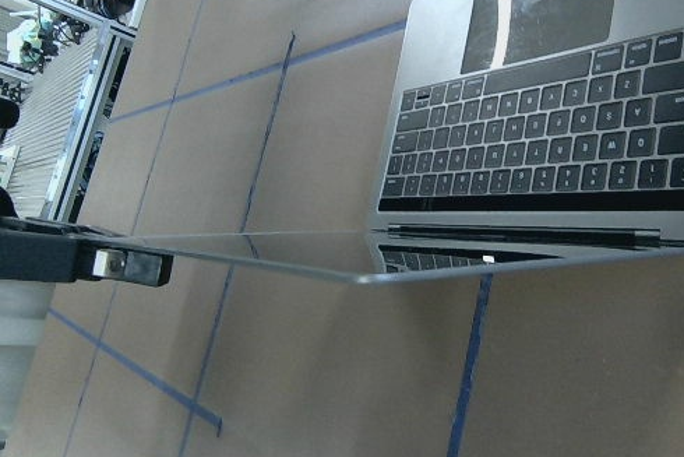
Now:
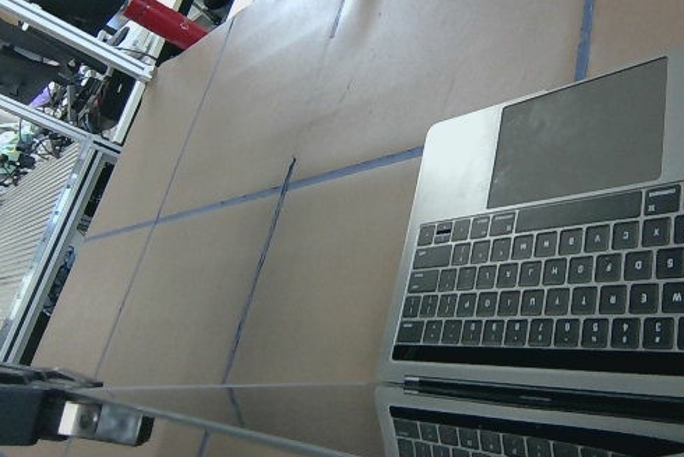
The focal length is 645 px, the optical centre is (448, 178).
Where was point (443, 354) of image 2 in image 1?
[420, 204]
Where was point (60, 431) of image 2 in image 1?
[94, 272]
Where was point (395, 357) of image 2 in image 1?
[381, 208]
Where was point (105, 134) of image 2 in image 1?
[121, 19]
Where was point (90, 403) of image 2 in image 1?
[116, 249]
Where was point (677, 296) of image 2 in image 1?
[612, 145]
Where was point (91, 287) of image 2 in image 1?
[119, 163]
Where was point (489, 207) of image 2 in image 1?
[462, 73]
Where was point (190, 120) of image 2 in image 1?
[198, 1]
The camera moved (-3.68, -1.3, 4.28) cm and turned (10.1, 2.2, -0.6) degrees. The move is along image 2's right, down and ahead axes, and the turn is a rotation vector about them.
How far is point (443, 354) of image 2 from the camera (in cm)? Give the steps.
Match in image 1: (420, 204)
Lens distortion: small
Corrected for the turn = (420, 204) rotated by (-10.1, -2.2, 0.6) degrees = (393, 320)
Parallax in x = 393 − 443 = -50 px
Pixels from centre = 393 − 448 = -55 px
Depth = (focal length × move right − pixels from centre × move ahead) ÷ parallax = (645 × (-3.68) − (-55) × 4.28) ÷ (-50) = (-2373.6 − (-235.4)) ÷ (-50) = -2138.2 ÷ (-50) = 42.8 cm
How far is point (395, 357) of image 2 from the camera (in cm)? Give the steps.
Match in image 1: (381, 208)
Lens distortion: small
Corrected for the turn = (381, 208) rotated by (-10.1, -2.2, 0.6) degrees = (353, 324)
Parallax in x = 353 − 395 = -42 px
Pixels from centre = 353 − 448 = -95 px
Depth = (focal length × move right − pixels from centre × move ahead) ÷ parallax = (645 × (-3.68) − (-95) × 4.28) ÷ (-42) = (-2373.6 − (-406.6)) ÷ (-42) = -1967 ÷ (-42) = 46.8 cm
